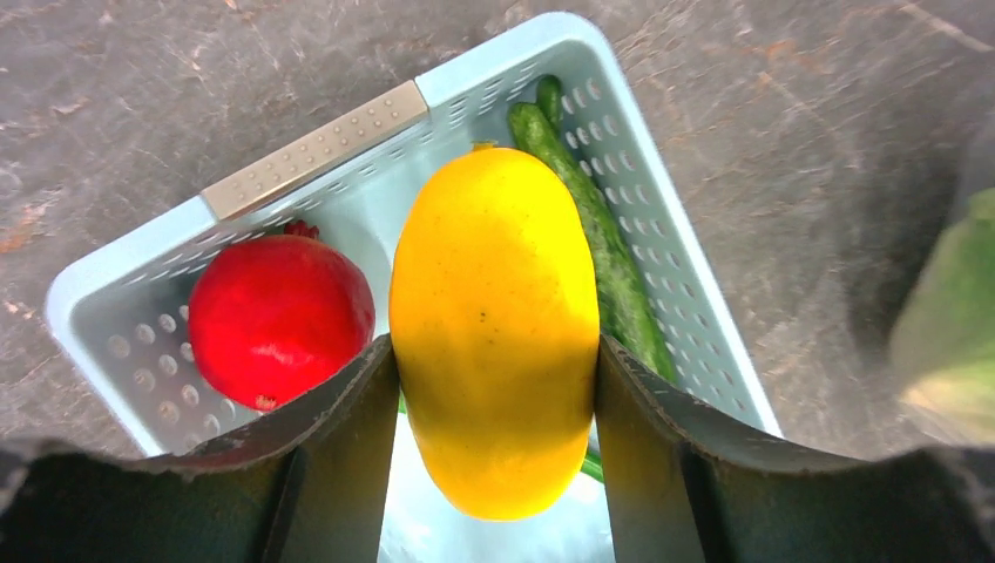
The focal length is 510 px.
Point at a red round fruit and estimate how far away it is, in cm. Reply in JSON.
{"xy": [281, 299], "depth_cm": 18.9}
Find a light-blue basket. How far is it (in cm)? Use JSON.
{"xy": [340, 181], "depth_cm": 21.0}
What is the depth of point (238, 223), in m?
0.184
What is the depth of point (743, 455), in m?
0.066
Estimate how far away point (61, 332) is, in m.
0.164
